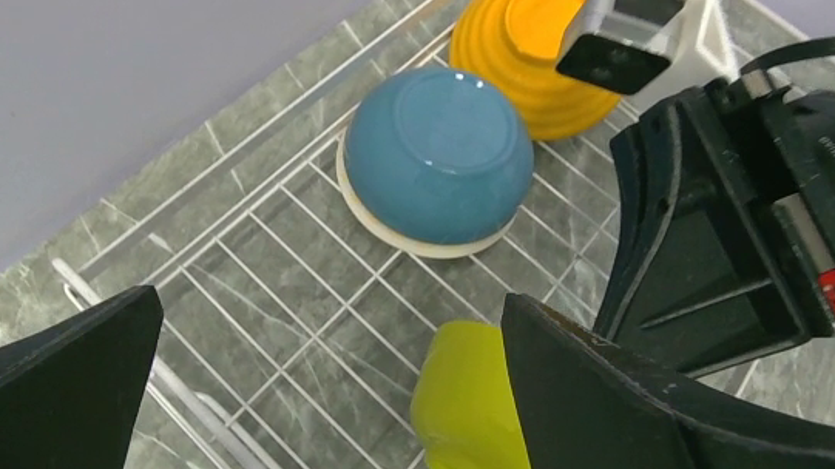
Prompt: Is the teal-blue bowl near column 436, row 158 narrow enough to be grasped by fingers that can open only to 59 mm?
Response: no

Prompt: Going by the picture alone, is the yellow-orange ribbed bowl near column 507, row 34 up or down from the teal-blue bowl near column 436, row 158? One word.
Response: up

